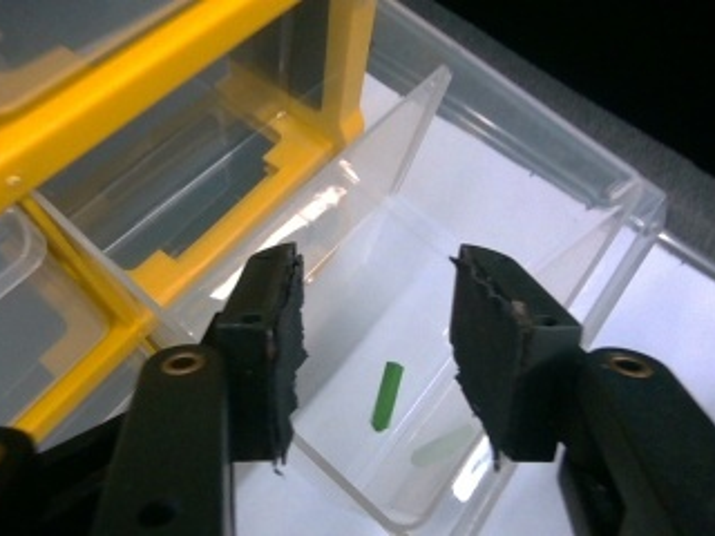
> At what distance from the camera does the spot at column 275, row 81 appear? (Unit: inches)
Its depth is about 8.4 in.
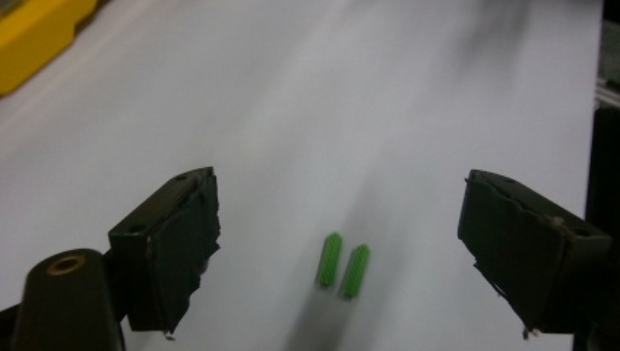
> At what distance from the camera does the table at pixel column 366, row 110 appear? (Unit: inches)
Its depth is about 7.8 in.
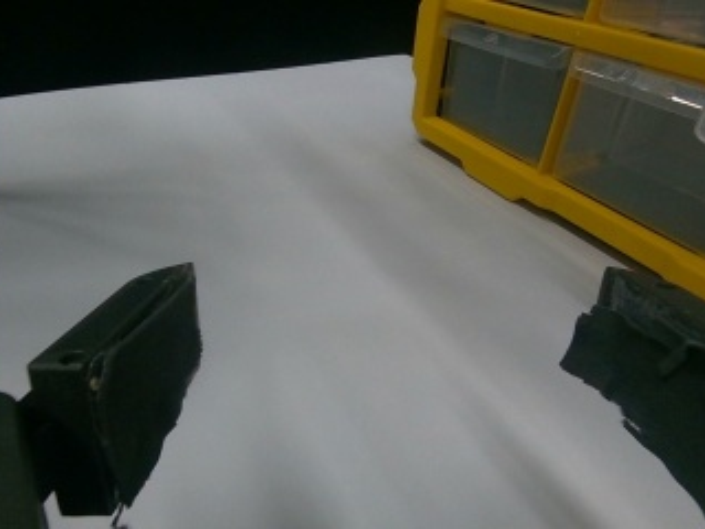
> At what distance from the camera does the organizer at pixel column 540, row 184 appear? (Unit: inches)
Its depth is about 12.7 in.
